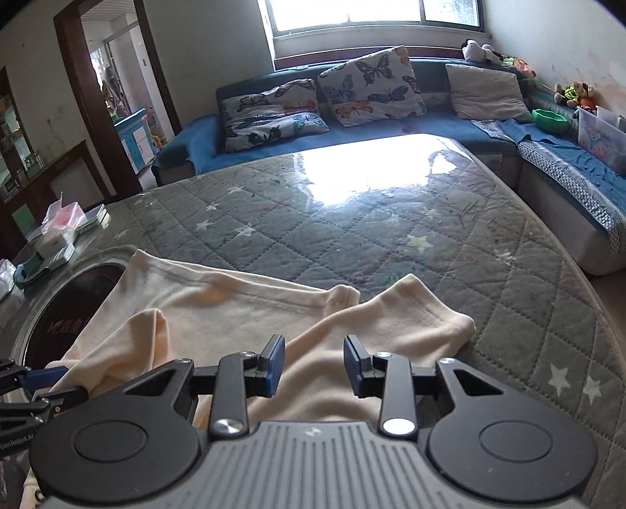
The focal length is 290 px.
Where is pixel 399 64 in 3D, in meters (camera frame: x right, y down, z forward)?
(0.541, -1.304, 1.437)

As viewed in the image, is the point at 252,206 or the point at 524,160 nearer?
the point at 252,206

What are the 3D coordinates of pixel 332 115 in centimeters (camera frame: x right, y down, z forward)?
(11.6, -98.4, 165.2)

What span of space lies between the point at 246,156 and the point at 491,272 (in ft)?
4.698

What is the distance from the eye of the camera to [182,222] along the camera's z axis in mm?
390

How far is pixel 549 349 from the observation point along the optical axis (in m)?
0.165

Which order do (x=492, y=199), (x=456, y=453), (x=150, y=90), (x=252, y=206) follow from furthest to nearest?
1. (x=150, y=90)
2. (x=252, y=206)
3. (x=492, y=199)
4. (x=456, y=453)

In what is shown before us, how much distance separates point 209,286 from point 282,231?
0.340 ft

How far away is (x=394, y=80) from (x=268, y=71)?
857mm

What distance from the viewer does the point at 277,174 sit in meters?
0.440

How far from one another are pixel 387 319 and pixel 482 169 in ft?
1.036

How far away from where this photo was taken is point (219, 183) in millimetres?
459

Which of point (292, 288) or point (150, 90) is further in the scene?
point (150, 90)

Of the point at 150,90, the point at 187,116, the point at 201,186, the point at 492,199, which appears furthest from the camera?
the point at 150,90

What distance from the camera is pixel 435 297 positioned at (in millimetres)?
225

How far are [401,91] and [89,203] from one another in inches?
111.74

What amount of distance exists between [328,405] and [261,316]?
11.1cm

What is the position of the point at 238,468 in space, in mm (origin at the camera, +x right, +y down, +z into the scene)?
(-15, 39, 46)

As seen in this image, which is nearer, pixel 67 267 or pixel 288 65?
pixel 67 267

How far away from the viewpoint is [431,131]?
135.0 cm

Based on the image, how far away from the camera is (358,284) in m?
0.251

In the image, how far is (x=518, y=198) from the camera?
0.991 feet

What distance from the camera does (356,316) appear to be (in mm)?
204
